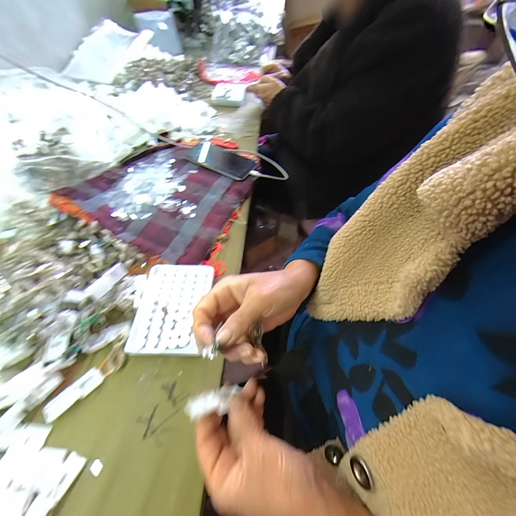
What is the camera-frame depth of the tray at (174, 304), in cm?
32.9
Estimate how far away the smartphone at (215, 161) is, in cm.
53.6
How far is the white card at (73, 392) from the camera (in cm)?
26.9
